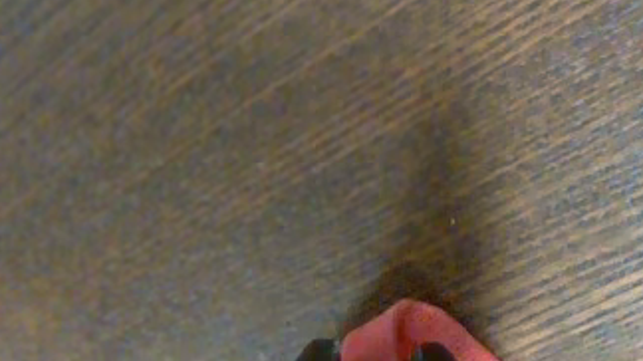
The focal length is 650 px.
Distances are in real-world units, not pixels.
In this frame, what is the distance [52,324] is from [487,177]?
0.091 metres

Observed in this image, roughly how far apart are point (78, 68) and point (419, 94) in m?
0.063

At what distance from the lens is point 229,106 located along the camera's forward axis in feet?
0.358

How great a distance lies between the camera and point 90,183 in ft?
0.403

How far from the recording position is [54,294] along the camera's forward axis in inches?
5.18

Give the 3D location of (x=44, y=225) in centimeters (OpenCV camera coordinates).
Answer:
(-5.3, 0.8, 12.9)

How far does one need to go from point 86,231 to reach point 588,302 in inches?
3.53

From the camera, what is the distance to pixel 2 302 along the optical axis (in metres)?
0.137

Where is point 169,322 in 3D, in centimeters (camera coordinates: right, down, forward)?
(-2.8, 2.6, 12.3)

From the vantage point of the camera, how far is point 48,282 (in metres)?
0.131

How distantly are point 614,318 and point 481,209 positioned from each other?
0.025m

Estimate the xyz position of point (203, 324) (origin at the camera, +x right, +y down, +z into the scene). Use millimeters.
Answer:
(-21, 26, 121)

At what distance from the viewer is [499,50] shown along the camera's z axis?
0.091m

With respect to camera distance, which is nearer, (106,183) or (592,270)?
(592,270)

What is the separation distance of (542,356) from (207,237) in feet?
0.195

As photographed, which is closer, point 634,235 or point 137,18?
point 634,235

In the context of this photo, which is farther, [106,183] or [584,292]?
[106,183]

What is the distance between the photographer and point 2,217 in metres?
0.132

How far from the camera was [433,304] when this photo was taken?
4.09 inches

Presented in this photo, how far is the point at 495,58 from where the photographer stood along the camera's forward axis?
9.2cm

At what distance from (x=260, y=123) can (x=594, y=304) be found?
59 mm
